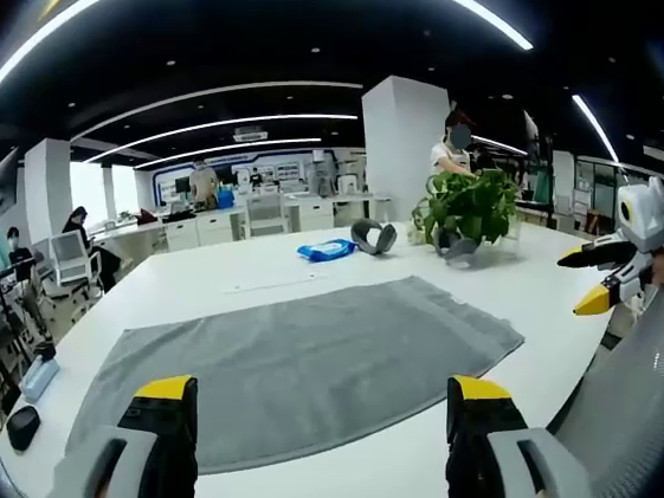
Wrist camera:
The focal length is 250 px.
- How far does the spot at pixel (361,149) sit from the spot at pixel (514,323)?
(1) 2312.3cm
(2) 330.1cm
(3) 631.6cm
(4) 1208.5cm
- 3
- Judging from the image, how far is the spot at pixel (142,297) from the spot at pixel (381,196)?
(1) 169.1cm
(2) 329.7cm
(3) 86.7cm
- 2
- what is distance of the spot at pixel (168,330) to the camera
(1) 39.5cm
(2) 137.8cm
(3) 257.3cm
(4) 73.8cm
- 1
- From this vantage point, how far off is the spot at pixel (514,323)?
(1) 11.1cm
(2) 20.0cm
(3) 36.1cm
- 3
